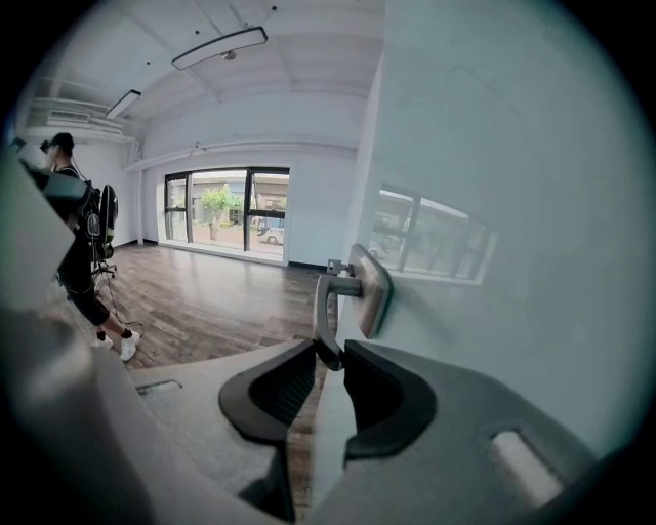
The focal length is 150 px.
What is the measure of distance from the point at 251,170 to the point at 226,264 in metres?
1.893

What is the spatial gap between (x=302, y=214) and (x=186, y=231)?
3.088 metres

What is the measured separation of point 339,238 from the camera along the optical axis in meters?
2.797

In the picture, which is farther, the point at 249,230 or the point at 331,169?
the point at 249,230

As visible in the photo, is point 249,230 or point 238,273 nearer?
point 238,273

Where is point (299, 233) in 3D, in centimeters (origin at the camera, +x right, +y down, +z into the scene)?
(-54.4, -54.9, 284.7)

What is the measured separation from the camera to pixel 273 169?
2574mm

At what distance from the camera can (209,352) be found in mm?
1057

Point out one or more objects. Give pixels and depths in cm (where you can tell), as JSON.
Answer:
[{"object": "silver metal lever handle", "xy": [324, 306]}, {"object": "brown wood-plank floor", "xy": [204, 297], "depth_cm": 169.3}, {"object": "glass door", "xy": [514, 206]}]

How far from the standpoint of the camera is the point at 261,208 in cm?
289.7

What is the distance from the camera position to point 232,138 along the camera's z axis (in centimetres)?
204.4

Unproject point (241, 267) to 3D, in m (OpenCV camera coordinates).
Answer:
(-1.662, 0.085, 2.725)

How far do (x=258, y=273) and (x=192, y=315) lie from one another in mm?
1372

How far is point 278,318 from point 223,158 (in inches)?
123.06

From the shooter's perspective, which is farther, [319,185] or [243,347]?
[319,185]

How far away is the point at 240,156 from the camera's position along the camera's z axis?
7.717 ft

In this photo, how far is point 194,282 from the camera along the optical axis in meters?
1.936

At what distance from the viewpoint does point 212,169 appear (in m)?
2.584
